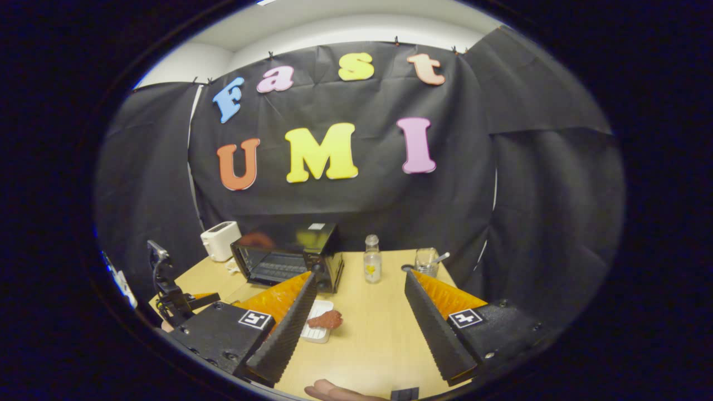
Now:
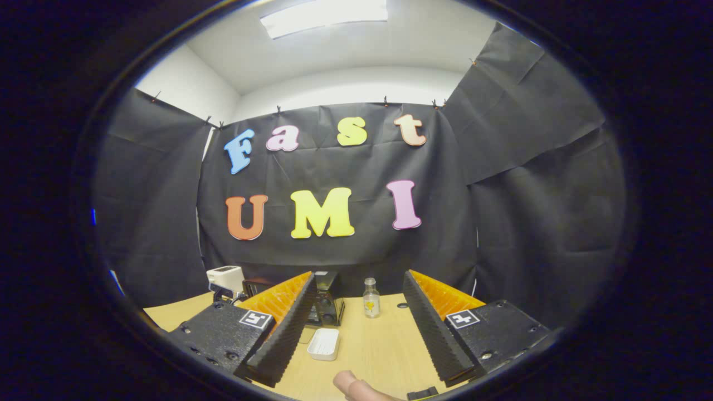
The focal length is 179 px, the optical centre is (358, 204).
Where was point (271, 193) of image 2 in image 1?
[264, 135]
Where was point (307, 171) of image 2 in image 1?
[304, 108]
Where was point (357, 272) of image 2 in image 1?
[359, 222]
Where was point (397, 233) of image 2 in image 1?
[407, 176]
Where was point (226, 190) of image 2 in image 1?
[217, 141]
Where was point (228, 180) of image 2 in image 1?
[218, 130]
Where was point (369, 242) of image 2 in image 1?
[374, 186]
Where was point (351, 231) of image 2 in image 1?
[354, 173]
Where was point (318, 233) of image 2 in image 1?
[317, 175]
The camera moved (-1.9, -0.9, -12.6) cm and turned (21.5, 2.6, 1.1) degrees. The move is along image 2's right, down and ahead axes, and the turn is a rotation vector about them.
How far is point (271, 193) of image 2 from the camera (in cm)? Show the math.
In image 1: (264, 135)
Lens distortion: too large to triangulate
Depth by eye ≈ 95.8 cm
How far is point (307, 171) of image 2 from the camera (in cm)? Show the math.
In image 1: (304, 108)
Lens distortion: too large to triangulate
Depth by eye ≈ 100.3 cm
